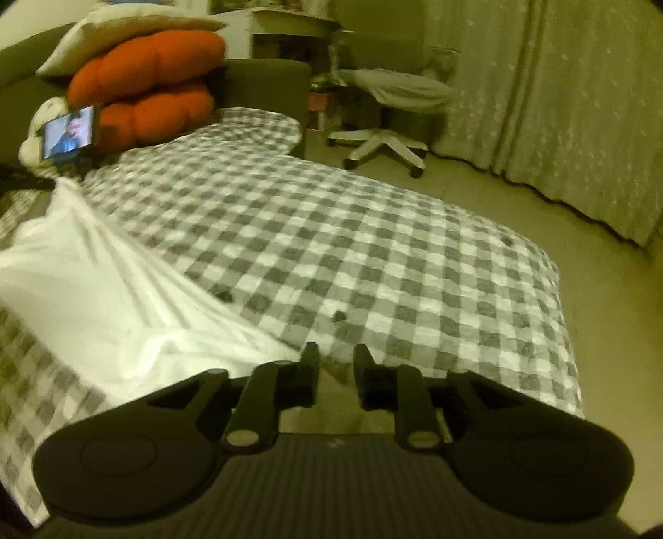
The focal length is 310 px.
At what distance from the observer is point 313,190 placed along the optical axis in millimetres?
333

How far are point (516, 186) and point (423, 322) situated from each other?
166.7 centimetres

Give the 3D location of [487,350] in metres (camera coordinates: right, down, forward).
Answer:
(0.111, 0.053, 0.196)

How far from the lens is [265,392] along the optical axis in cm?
7.9

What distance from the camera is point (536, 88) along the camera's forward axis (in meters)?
1.06

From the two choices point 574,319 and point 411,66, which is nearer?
point 574,319

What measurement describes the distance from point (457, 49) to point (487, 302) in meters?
1.61

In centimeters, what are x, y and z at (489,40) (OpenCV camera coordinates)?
(79.7, -119.7, 106.7)

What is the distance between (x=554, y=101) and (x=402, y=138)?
2.845ft

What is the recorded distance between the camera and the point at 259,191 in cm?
32.6

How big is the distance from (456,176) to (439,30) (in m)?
0.82

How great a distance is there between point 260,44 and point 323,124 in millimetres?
628

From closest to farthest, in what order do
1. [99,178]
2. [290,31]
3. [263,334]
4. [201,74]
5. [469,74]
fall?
[263,334] → [99,178] → [201,74] → [290,31] → [469,74]

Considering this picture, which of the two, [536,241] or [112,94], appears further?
[536,241]

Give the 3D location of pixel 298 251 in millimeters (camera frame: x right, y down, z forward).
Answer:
(-28, -21, 256)

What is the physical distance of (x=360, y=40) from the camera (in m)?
1.12

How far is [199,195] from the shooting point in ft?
1.03

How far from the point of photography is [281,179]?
1.151 ft

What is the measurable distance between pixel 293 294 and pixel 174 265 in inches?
4.08

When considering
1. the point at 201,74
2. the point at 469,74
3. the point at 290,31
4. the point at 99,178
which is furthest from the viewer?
the point at 469,74

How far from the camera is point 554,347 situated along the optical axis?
0.658 feet

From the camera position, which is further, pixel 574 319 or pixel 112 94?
pixel 574 319

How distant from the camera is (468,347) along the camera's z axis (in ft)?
0.65
